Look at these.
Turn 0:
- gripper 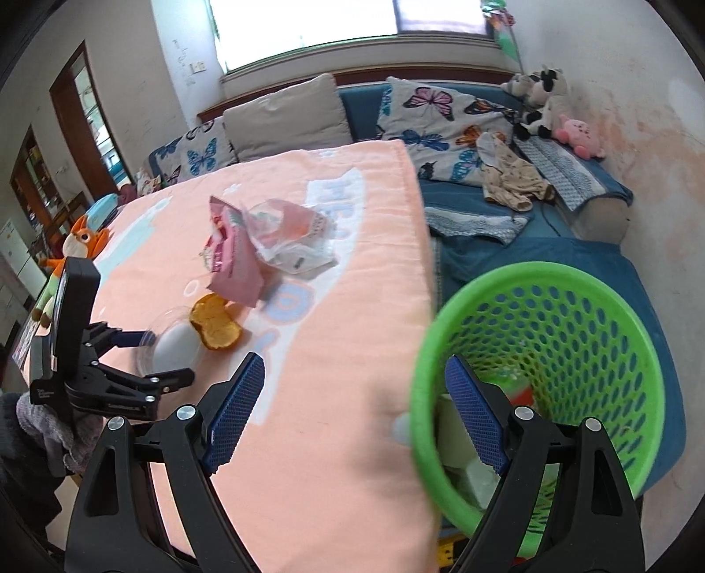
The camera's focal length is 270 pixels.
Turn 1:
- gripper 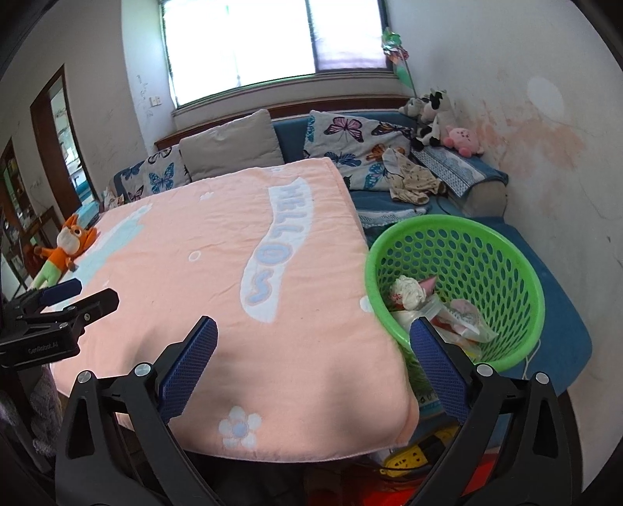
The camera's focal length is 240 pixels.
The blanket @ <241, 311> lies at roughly 27.6 centimetres from the camera.
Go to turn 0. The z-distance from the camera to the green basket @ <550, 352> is 28.3 centimetres.
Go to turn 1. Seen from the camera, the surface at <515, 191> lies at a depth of 72.4 centimetres.
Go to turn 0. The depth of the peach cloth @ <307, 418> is 18.2 centimetres.
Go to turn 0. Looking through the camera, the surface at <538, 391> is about 32.5 centimetres away.
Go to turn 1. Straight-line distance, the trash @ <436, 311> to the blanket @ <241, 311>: 24.5 centimetres.
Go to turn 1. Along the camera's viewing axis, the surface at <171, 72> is 149.3 centimetres out.
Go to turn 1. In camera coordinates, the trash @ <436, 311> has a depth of 27.2 centimetres.
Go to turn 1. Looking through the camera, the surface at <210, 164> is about 124.0 centimetres away.
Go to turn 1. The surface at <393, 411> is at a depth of 16.7 centimetres.
